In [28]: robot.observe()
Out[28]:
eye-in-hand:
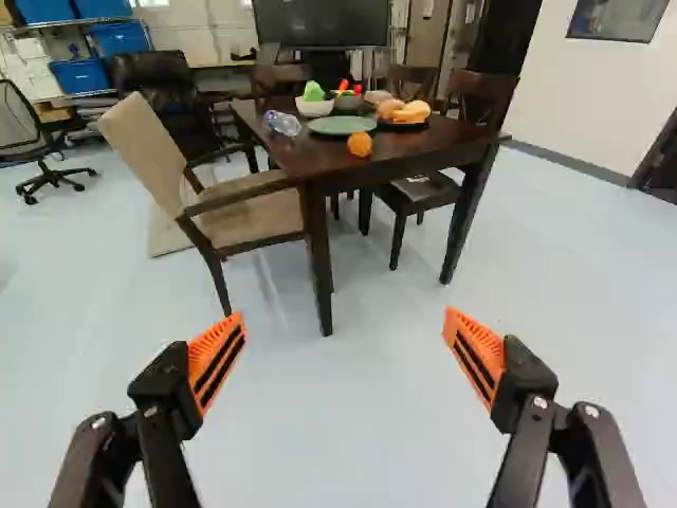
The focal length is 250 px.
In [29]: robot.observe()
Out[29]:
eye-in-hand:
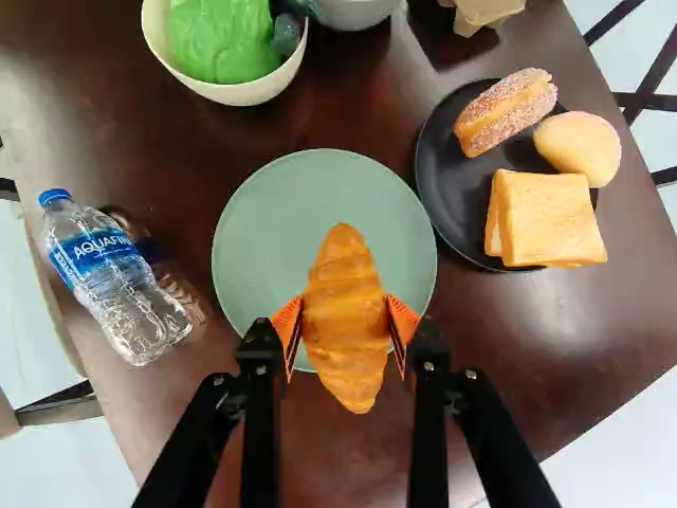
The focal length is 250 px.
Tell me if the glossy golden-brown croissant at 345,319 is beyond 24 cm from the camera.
no
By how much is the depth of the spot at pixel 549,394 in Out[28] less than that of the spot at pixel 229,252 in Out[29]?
17.5 cm
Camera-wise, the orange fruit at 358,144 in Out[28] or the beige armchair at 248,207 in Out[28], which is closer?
the orange fruit
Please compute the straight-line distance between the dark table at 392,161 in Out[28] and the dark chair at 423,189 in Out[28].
62.2 cm
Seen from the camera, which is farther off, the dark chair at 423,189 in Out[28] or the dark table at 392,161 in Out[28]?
the dark chair
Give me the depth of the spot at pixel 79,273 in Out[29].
22.3 cm
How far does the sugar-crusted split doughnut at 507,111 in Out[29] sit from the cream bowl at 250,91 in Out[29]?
27.7 cm
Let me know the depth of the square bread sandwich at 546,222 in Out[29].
28.7 cm
